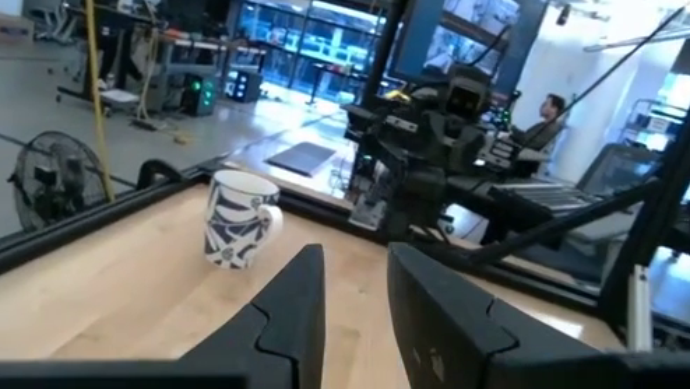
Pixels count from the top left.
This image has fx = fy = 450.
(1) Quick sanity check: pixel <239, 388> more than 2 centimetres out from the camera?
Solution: yep
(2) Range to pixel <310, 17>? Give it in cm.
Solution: 525.3 centimetres
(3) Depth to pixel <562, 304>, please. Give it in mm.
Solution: 768 millimetres
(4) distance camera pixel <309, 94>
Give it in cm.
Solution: 543.3 centimetres
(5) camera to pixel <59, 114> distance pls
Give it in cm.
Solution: 384.5 centimetres
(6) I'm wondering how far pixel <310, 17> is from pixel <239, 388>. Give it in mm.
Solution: 5641 millimetres
